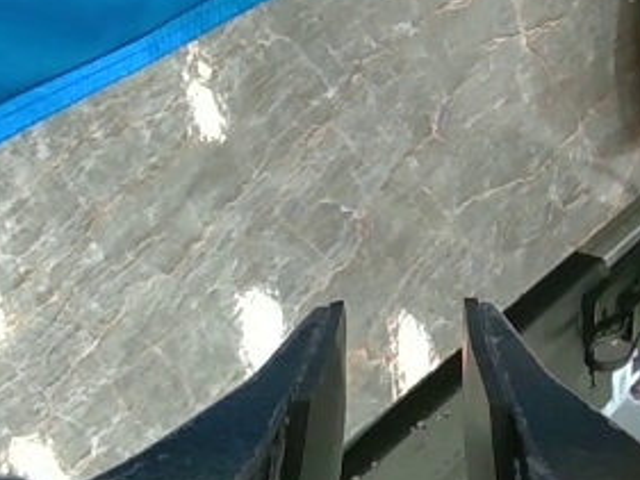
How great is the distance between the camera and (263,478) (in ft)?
0.261

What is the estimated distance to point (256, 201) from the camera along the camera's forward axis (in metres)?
0.311

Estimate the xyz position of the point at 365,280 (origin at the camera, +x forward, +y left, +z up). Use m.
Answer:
(0.365, -0.019, -0.016)

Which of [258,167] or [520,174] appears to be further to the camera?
[520,174]

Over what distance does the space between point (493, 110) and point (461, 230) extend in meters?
0.057

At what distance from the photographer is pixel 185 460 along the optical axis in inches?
3.30

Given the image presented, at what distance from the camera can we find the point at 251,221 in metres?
0.312

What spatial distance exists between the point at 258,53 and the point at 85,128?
0.065 meters

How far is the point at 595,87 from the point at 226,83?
24.5 cm

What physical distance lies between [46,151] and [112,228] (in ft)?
0.109

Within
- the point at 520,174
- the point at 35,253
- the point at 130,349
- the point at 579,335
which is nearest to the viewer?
the point at 35,253

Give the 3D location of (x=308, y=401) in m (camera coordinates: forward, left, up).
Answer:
(0.101, 0.001, -0.018)

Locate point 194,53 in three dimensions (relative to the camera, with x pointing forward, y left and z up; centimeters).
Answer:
(27.5, 3.7, 5.7)

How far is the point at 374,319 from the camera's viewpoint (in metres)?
0.378

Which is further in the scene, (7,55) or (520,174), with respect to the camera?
(520,174)

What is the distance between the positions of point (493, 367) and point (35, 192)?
0.175 meters

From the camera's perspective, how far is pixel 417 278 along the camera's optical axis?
1.284ft

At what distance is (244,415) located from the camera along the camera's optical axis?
3.78 inches

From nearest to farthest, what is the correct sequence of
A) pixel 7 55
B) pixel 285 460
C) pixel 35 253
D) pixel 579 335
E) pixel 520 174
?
pixel 285 460 → pixel 7 55 → pixel 35 253 → pixel 520 174 → pixel 579 335

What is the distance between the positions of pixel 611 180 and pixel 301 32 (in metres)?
0.265

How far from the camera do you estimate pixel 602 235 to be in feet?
1.678

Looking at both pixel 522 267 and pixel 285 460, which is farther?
pixel 522 267

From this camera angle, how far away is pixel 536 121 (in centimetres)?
42.4
